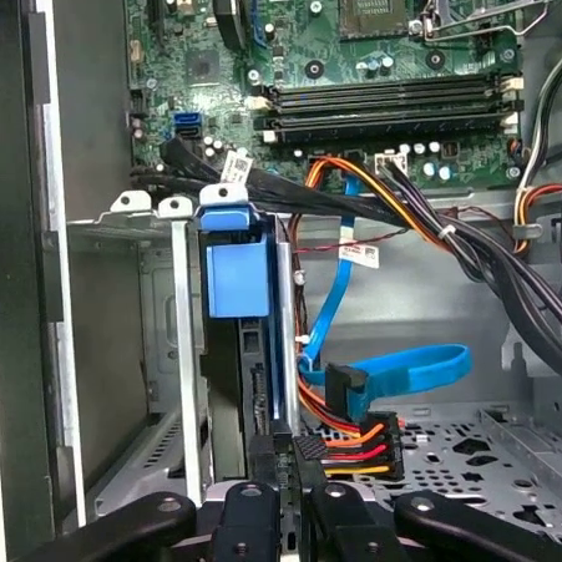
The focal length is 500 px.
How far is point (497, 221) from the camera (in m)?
0.311
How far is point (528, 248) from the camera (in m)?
0.282
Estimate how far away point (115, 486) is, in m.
0.211
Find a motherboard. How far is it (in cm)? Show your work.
Location: (284, 64)
Edge pixels: (131, 76), (519, 76)
Apparent span = 519 − 131 = 388 px
Physical span ≈ 24.0 cm
Distance from the camera = focal length × physical span ÷ apparent span = 500 × 24.0 ÷ 388 = 30.9 cm
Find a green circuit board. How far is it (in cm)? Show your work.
Location: (185, 70)
Edge pixels: (131, 76), (450, 76)
Apparent span = 450 − 131 = 319 px
Physical span ≈ 20.2 cm
Distance from the camera = focal length × physical span ÷ apparent span = 500 × 20.2 ÷ 319 = 31.7 cm
